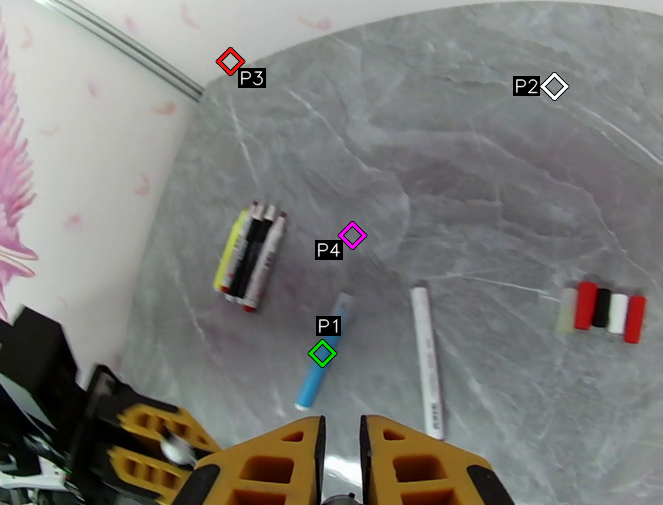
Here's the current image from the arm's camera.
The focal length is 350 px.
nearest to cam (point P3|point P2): point P2
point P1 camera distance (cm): 34.9
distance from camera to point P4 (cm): 38.2
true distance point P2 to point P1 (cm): 38.8
